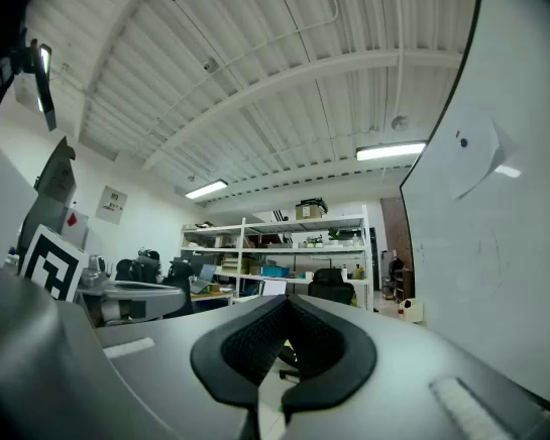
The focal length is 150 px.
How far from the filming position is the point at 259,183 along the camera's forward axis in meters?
3.00

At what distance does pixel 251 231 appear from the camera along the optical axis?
9.597 ft

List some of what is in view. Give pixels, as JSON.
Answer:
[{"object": "paper", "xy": [476, 163]}]

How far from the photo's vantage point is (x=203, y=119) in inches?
60.55

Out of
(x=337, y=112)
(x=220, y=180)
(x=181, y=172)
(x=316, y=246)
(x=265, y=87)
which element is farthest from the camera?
(x=181, y=172)

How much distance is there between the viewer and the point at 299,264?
3604mm

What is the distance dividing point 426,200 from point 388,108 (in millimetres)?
1489

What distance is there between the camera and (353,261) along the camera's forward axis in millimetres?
3109

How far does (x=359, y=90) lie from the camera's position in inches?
45.44

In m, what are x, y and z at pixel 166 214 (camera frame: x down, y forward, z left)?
(-0.127, 3.183, 2.533)

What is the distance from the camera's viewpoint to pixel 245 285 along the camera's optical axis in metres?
2.73

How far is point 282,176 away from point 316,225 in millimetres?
1140

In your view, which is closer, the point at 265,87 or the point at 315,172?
the point at 265,87

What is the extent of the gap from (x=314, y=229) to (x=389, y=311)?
332.5 centimetres

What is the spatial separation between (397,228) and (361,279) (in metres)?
4.16

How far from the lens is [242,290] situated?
102.94 inches

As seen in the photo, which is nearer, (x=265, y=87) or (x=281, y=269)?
(x=265, y=87)

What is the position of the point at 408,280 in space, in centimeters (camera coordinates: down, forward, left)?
(158.0, 296.8, -341.7)
